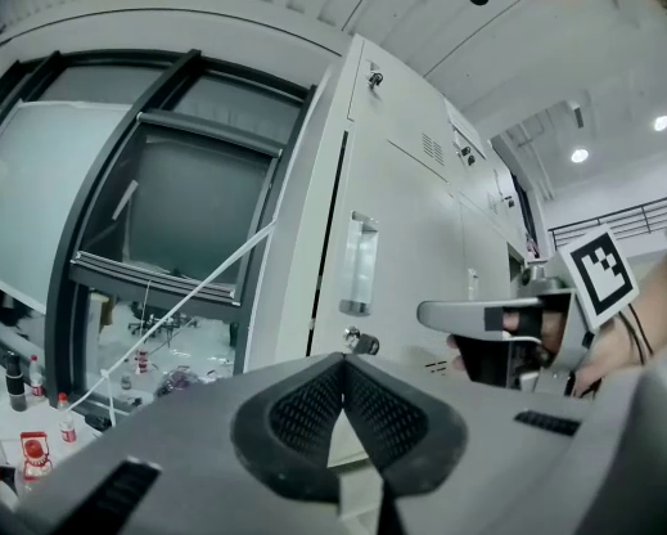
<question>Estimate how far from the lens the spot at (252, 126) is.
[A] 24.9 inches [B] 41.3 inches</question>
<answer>B</answer>
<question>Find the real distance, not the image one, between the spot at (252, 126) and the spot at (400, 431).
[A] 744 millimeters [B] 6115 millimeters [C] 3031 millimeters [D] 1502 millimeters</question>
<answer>D</answer>
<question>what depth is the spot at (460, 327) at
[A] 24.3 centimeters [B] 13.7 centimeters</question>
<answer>B</answer>
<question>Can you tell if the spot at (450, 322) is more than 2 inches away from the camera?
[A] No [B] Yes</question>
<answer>B</answer>
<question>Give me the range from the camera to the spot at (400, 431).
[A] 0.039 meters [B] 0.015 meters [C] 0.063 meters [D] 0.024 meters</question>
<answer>C</answer>
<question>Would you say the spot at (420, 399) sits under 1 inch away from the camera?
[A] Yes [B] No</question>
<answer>B</answer>
